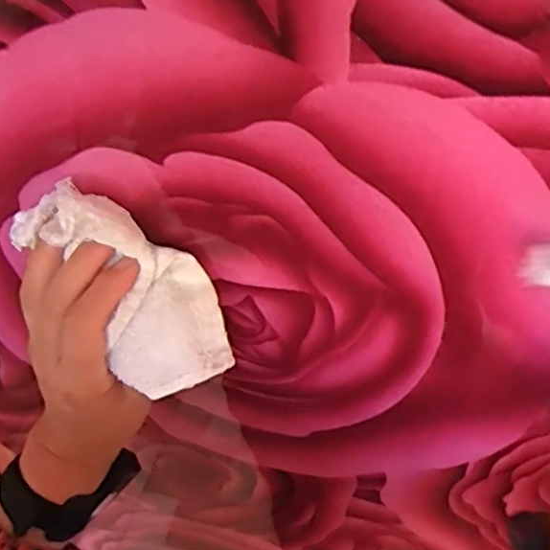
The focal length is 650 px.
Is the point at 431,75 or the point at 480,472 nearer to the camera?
the point at 431,75

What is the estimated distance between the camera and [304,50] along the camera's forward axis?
0.898ft

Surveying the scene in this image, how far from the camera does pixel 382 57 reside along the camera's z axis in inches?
10.47

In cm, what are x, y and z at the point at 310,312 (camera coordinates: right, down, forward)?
(2.2, 2.3, 38.7)

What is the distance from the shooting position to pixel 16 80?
0.319 m

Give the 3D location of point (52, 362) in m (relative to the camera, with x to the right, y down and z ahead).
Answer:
(-0.125, 0.050, 0.364)

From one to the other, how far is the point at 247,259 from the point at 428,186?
0.379ft

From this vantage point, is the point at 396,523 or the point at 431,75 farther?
the point at 396,523

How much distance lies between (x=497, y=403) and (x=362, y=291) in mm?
120

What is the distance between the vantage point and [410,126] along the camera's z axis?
11.27 inches

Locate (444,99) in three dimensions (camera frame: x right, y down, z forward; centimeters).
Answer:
(7.1, -7.4, 27.4)

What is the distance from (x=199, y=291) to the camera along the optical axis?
37.0 cm

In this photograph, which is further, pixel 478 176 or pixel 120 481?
pixel 120 481

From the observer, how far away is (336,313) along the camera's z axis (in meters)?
0.379

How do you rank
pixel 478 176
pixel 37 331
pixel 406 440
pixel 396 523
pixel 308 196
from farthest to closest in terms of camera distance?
1. pixel 396 523
2. pixel 406 440
3. pixel 37 331
4. pixel 308 196
5. pixel 478 176

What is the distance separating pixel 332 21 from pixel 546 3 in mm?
80

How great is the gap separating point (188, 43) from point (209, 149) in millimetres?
53

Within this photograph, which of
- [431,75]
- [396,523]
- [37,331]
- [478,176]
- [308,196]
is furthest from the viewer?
[396,523]

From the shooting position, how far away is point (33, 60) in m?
0.308

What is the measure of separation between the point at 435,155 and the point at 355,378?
0.583 ft

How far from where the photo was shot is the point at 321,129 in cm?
29.6

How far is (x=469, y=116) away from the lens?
0.908 feet

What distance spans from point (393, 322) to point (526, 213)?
0.347 feet
